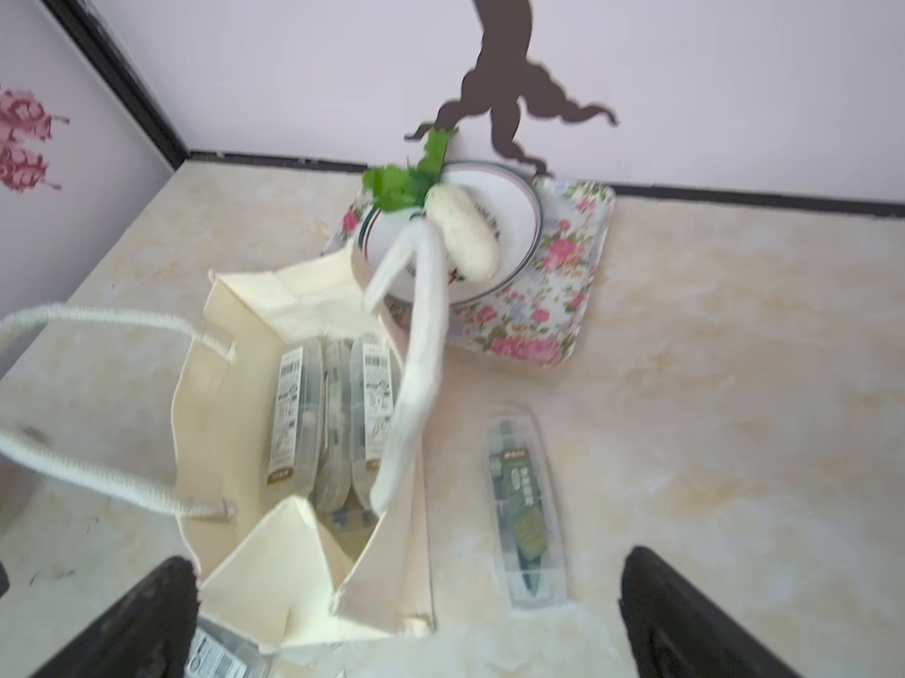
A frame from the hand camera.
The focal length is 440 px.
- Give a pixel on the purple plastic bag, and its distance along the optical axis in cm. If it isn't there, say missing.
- missing
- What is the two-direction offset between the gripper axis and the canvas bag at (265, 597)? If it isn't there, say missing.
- Left by 8.4 cm / down by 15.4 cm.
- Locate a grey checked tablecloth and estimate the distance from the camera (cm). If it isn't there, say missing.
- missing
